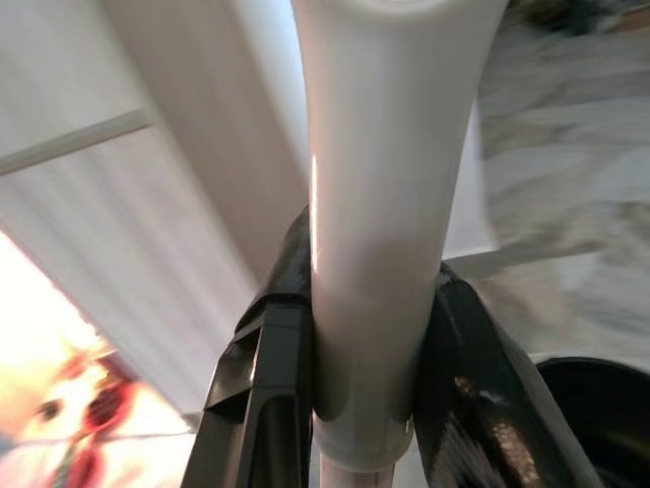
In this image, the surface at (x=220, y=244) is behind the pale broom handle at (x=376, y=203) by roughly 620 millimeters.
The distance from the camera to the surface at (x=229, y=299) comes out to 755 millimeters.
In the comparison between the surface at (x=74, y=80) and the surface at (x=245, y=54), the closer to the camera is the surface at (x=74, y=80).
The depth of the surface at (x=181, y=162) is 591 millimeters.
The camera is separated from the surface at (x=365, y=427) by 79 millimeters.
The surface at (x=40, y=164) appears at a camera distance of 611 millimeters.
